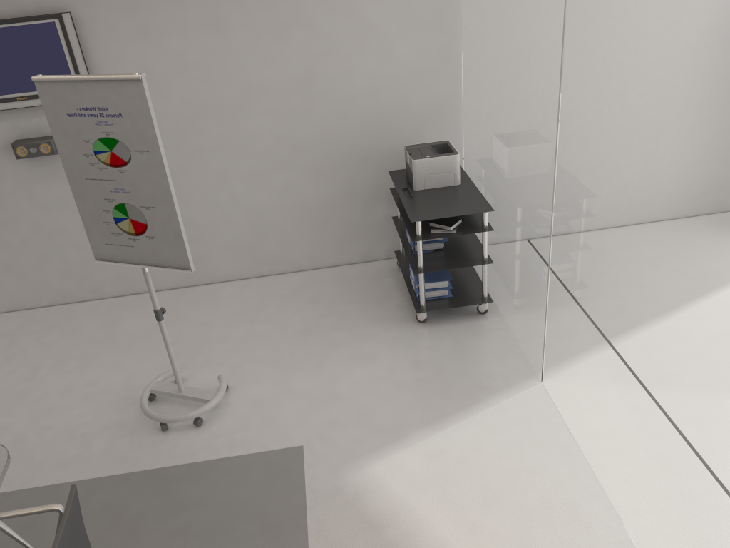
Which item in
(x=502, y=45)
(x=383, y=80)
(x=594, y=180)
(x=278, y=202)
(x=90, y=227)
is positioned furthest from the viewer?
(x=278, y=202)

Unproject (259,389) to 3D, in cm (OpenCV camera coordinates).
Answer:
(-69, 76, 416)

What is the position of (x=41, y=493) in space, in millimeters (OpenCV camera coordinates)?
(-1810, 1227, 3539)

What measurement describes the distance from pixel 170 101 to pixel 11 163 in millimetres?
1301

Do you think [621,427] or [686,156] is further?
[621,427]

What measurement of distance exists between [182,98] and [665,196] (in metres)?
3.57

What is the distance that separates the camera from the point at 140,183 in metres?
3.27

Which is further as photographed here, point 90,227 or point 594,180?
point 90,227

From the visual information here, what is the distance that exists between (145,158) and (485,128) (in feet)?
7.68

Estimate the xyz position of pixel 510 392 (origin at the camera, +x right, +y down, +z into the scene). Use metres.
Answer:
(0.90, 0.73, 3.91)

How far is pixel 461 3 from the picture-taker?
4573 millimetres

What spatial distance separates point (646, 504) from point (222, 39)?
391cm

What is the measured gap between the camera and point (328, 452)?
3.62 metres

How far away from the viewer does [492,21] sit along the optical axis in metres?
3.93

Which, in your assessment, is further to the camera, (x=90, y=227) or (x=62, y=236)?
(x=62, y=236)

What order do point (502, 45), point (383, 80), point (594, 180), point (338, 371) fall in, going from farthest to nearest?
point (383, 80), point (338, 371), point (502, 45), point (594, 180)

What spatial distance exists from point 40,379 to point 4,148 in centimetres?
174

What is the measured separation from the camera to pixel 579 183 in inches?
118

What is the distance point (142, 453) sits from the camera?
3747 millimetres

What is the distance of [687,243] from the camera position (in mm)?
2176

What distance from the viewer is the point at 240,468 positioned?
140 inches

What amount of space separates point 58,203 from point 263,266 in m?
1.68

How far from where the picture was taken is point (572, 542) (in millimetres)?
2979
